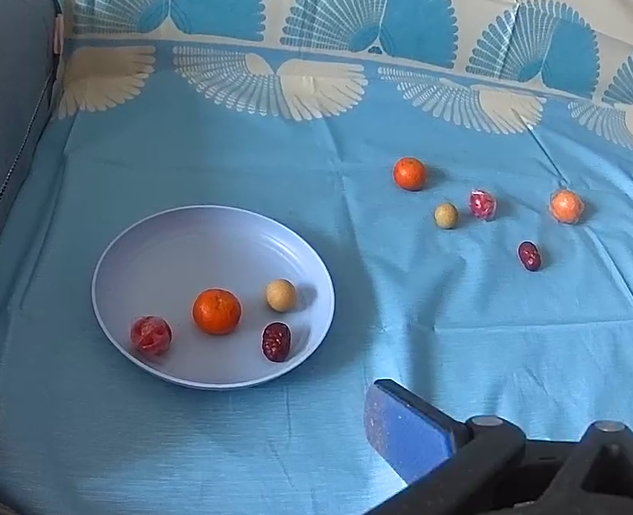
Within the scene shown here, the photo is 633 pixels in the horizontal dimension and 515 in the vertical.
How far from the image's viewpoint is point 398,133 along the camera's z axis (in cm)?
71.8

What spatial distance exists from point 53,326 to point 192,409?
13.0 cm

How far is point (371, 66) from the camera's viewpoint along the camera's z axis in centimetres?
80.9

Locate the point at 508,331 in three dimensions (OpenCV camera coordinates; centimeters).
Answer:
(18.3, 6.8, 51.4)

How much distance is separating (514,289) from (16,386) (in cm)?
46.3

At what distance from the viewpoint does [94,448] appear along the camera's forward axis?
1.171 feet

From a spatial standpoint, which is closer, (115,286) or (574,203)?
(115,286)

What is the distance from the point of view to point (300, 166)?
2.086 ft

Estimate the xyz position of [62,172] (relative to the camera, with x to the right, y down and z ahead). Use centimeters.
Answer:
(-26.9, -9.3, 56.3)

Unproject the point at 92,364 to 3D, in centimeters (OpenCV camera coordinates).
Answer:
(-16.5, 8.1, 39.9)

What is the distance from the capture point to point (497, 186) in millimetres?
676

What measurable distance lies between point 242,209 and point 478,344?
0.250m

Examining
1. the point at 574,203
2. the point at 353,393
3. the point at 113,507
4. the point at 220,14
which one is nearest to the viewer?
the point at 113,507

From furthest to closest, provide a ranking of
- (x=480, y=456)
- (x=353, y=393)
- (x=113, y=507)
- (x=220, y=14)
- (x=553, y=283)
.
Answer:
(x=220, y=14) > (x=553, y=283) > (x=353, y=393) > (x=113, y=507) > (x=480, y=456)

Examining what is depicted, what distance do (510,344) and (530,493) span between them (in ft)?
1.429

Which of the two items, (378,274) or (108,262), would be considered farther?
(378,274)

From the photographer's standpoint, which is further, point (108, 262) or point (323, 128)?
point (323, 128)

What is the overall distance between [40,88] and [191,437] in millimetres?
462

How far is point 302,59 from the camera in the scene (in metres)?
0.788

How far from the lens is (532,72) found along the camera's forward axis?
0.874 m

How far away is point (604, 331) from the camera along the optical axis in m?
0.533

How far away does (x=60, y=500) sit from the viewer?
32.6 centimetres

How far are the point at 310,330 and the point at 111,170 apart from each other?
11.19 inches
